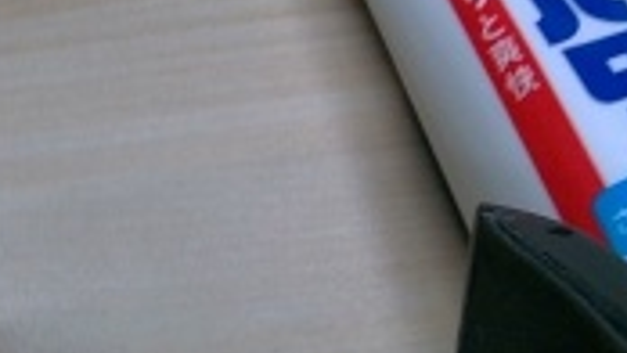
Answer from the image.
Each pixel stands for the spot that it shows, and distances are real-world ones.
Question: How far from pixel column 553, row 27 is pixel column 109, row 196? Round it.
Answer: 8cm or so.

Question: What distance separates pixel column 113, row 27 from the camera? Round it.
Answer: The depth is 15cm.

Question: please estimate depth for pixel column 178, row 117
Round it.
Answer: Close to 15cm.

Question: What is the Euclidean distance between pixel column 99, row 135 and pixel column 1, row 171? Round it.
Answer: Approximately 2cm.

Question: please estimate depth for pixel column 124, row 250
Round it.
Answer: It's roughly 13cm from the lens.

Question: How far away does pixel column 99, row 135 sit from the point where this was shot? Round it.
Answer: Estimated at 14cm.

